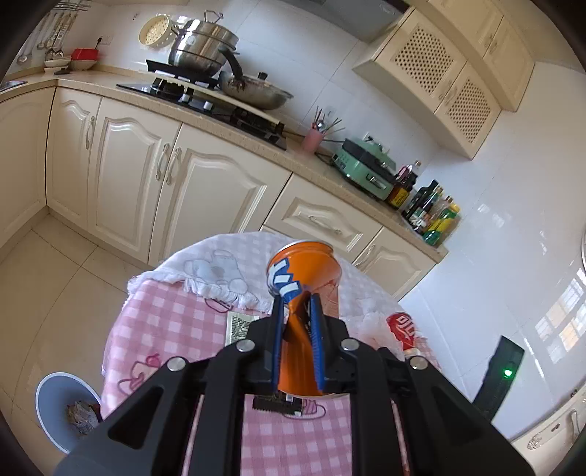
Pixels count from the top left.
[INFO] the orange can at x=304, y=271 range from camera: 137 mm
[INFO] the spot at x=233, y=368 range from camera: 64 mm
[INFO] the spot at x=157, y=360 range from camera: 160 mm
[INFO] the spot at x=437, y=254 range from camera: 928 mm
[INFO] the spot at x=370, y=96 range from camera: 1016 mm
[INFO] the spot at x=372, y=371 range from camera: 62 mm
